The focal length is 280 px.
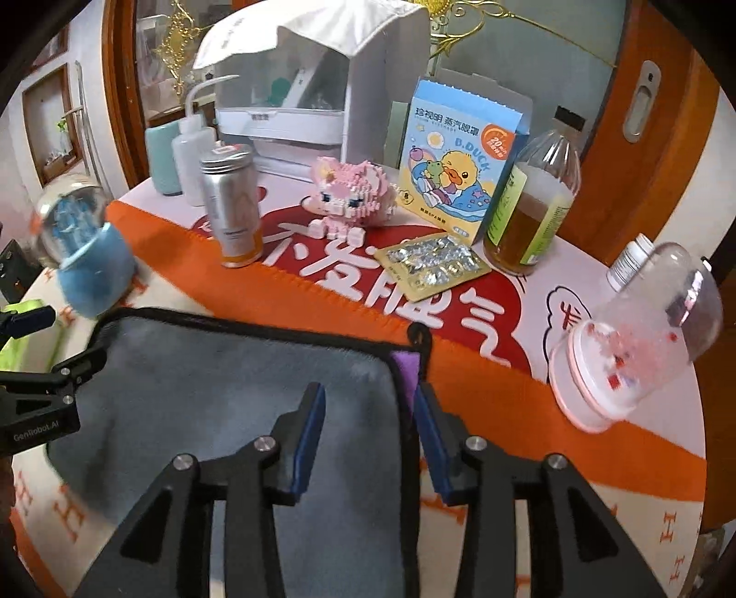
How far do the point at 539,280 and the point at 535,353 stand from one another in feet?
0.382

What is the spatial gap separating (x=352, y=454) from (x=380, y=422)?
0.028 meters

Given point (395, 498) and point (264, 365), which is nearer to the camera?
point (395, 498)

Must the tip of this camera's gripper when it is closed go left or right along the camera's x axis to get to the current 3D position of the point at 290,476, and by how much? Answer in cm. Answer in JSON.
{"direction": "left", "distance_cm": 2.3}

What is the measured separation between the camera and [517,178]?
0.226 metres

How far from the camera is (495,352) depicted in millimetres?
233

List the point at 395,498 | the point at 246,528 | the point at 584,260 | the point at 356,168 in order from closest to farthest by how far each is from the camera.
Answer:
the point at 246,528 < the point at 395,498 < the point at 356,168 < the point at 584,260

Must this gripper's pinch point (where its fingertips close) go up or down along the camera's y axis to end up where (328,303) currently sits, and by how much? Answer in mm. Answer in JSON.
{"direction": "up", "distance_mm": 47}

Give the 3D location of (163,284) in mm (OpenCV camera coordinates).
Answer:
(-210, -32, 232)

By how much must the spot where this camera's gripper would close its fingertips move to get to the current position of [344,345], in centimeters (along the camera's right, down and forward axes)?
(-1.9, -1.5, 7.4)

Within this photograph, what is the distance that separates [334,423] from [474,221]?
25.9 cm

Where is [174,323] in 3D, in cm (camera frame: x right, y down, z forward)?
(-16.5, 0.6, 19.8)

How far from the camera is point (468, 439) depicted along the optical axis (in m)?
0.077

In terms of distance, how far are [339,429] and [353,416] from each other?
0.041ft

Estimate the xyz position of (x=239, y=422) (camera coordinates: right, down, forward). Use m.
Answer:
(-0.086, 0.070, 0.162)

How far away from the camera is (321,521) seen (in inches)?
5.06

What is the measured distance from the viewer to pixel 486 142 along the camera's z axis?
0.738 ft

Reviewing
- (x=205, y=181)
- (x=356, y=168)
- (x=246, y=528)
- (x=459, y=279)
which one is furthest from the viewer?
(x=459, y=279)

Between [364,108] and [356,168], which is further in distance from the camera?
[364,108]

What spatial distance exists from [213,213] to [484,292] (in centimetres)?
27.3

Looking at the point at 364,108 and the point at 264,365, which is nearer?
the point at 264,365

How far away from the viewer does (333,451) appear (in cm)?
16.0

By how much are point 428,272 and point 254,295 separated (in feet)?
0.546

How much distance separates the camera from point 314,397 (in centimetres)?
10.3

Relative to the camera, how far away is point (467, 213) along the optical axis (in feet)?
0.960

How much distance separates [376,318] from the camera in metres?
0.237

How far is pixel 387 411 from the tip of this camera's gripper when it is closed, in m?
0.057
